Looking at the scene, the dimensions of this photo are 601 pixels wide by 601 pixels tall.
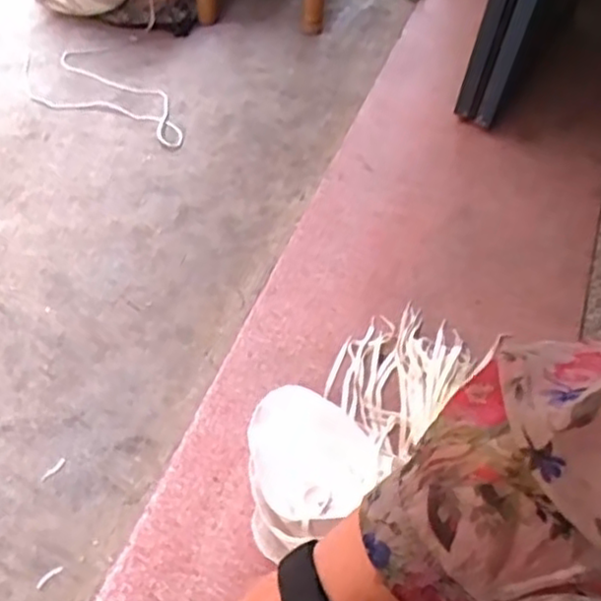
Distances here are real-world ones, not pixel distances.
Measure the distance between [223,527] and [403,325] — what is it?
43.2 centimetres

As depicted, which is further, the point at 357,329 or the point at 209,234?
the point at 209,234

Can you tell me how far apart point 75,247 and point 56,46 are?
662 mm

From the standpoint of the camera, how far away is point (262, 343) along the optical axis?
108.8 centimetres

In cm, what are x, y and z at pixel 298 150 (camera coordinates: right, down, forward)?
(-0.5, -30.2, 140.7)

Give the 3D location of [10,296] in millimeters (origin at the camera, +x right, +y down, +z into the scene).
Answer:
(-483, -7, 1152)

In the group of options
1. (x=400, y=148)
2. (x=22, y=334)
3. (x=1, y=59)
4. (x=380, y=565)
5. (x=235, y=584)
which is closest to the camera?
(x=380, y=565)

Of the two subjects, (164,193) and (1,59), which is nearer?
(164,193)

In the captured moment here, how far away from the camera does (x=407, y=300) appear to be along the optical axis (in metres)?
1.185

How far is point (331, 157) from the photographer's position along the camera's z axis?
1425 millimetres

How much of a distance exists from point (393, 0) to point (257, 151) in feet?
2.381

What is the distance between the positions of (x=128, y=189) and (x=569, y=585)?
1.158m

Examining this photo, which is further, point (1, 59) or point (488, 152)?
point (1, 59)

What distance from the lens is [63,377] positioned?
1051 millimetres

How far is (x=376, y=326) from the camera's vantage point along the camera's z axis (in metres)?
1.133

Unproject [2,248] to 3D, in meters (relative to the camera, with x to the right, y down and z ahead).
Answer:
(-0.523, -0.091, 1.215)

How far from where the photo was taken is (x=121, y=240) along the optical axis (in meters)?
1.235

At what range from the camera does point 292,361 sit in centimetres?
108.1

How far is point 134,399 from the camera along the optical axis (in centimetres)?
103.1

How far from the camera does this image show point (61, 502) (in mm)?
926

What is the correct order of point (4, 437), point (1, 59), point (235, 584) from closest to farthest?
point (235, 584) < point (4, 437) < point (1, 59)

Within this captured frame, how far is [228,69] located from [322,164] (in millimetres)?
406

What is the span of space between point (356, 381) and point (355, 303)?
15.9 centimetres
